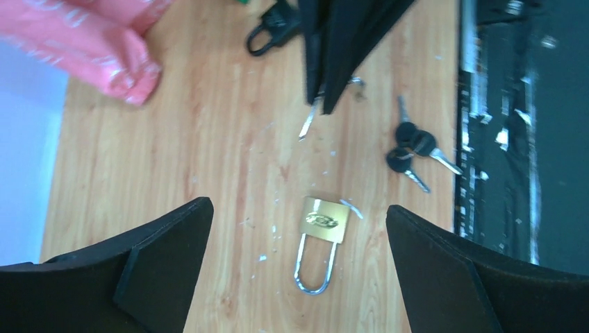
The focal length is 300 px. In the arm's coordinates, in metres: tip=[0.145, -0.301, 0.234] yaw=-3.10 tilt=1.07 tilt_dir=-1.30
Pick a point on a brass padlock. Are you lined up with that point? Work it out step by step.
Brass padlock: at (325, 220)
Spot straight below the gripper: (372, 212)
Error right in the image: about -0.052 m
Error up in the image: about -0.011 m
Image right, in the arm's axes = (cos(yaw), sin(yaw)) = (cos(-3.10), sin(-3.10)) = (-0.999, -0.042)
Image up, in the arm's axes = (-sin(yaw), cos(yaw)) = (0.042, -0.999)
Move = error right * image right + error up * image up = -0.052 * (-0.999, -0.042) + (-0.011) * (0.042, -0.999) = (0.051, 0.013) m
Goal = tip + move = (0.145, -0.301) + (0.051, 0.013) = (0.196, -0.288) m
Distance to move = sqrt(0.051^2 + 0.013^2) = 0.053 m
Lined up (within 0.02 m)? 0.053 >= 0.02, so no
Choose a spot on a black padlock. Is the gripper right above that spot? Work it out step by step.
Black padlock: at (267, 36)
Spot straight below the gripper: (372, 212)
Error right in the image: about -0.144 m
Error up in the image: about 0.252 m
Image right, in the arm's axes = (cos(yaw), sin(yaw)) = (cos(-3.10), sin(-3.10)) = (-0.999, -0.042)
Image up, in the arm's axes = (-sin(yaw), cos(yaw)) = (0.042, -0.999)
Move = error right * image right + error up * image up = -0.144 * (-0.999, -0.042) + 0.252 * (0.042, -0.999) = (0.154, -0.246) m
Goal = tip + move = (0.145, -0.301) + (0.154, -0.246) = (0.299, -0.547) m
Distance to move = sqrt(0.154^2 + (-0.246)^2) = 0.290 m
Lined up (within 0.02 m)? 0.290 >= 0.02, so no
